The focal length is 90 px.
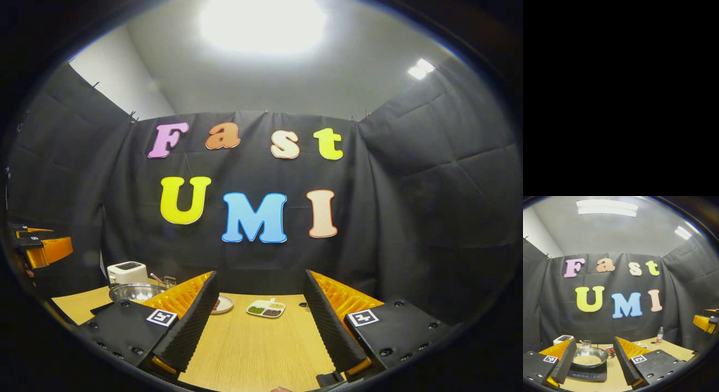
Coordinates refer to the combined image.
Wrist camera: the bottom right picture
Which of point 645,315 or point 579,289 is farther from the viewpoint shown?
point 645,315

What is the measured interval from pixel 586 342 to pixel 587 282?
31.51 inches

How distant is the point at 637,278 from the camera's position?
1.189 metres

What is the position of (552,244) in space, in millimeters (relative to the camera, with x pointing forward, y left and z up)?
(1395, 1649, 1552)

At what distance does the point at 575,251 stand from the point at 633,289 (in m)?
2.303

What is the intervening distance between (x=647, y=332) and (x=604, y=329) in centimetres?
56.4

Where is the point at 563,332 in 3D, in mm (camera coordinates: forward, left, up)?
(758, 637, -531)

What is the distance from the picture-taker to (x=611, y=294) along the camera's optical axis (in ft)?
3.395

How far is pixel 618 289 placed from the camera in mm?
1074

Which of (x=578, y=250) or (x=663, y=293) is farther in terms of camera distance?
(x=578, y=250)

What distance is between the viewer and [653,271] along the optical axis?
1.299 m

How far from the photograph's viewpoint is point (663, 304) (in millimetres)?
1183

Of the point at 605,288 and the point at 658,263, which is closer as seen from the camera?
the point at 605,288

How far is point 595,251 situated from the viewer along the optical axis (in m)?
2.281

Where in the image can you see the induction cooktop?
(587, 374)

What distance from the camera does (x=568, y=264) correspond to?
1013 mm

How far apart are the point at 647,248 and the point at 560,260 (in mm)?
2420

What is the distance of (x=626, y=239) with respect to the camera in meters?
2.024
